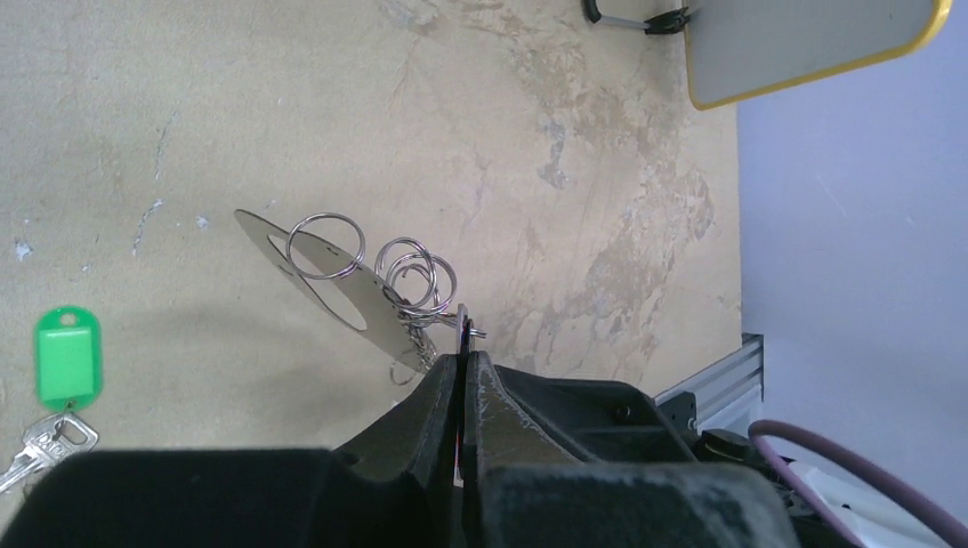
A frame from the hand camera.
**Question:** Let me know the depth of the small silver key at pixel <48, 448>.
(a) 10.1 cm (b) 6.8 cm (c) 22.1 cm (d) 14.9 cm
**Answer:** (c) 22.1 cm

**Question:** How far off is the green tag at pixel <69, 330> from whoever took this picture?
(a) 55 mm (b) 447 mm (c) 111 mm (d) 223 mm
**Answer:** (d) 223 mm

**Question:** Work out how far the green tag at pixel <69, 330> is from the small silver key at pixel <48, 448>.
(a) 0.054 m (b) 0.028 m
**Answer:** (a) 0.054 m

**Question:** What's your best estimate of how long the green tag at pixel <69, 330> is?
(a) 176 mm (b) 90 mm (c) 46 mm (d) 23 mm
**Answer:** (c) 46 mm

